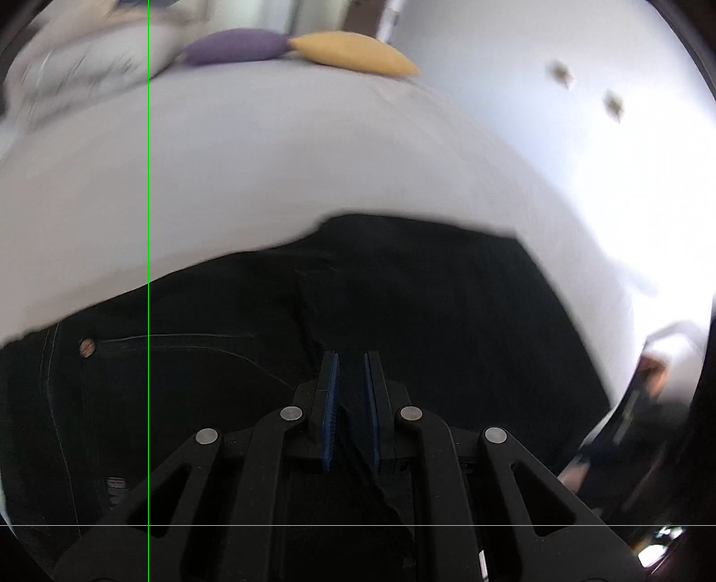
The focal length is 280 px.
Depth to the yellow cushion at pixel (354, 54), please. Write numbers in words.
seventy centimetres
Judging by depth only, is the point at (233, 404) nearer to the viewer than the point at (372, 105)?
yep
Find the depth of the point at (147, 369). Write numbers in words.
fourteen centimetres
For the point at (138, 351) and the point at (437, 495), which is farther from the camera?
the point at (138, 351)
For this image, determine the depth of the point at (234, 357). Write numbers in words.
sixteen centimetres
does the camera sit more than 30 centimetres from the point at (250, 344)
nope
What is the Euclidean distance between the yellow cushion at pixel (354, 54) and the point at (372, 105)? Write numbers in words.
forty-five centimetres
